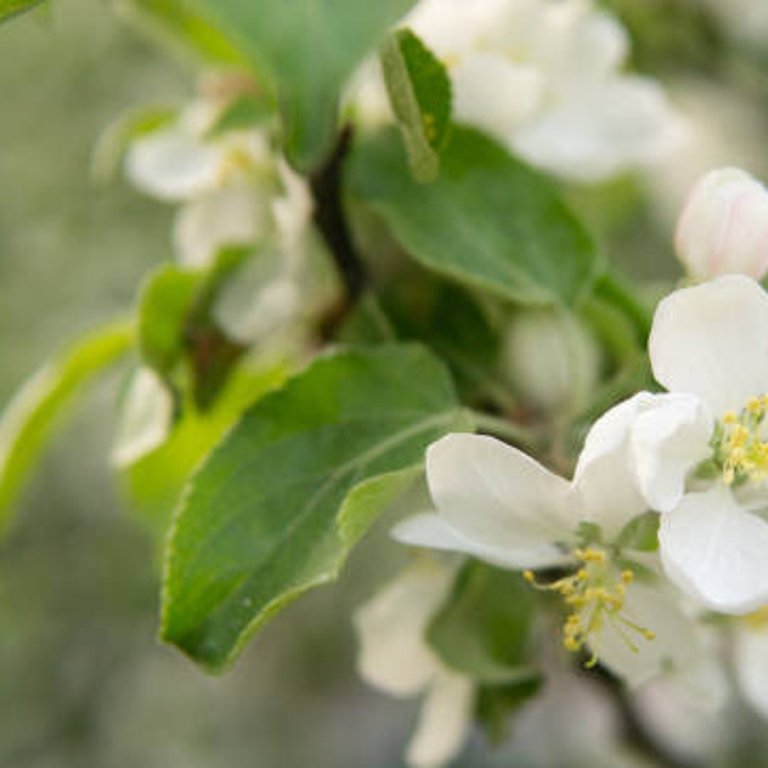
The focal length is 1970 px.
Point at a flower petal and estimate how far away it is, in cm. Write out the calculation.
Position in the image: (457, 544)
Endpoints: (395, 527), (567, 561)
Size in the image = √((567 − 395)² + (561 − 527)²) = 175 px
Real size ≈ 2.2 cm
Distance from the camera = focal length × real size ÷ size in the image = 1970 × 2.2 ÷ 175 = 24.8 cm
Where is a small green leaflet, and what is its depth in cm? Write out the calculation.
Position in the image: (298, 491)
Endpoints: (166, 639), (425, 351)
Size in the image = √((425 − 166)² + (639 − 351)²) = 387 px
Real size ≈ 4.9 cm
Distance from the camera = focal length × real size ÷ size in the image = 1970 × 4.9 ÷ 387 = 24.9 cm
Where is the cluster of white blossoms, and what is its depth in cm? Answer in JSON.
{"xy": [722, 469], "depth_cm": 24.3}
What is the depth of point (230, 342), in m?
0.28
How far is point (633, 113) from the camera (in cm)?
30.2
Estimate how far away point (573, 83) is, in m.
0.30
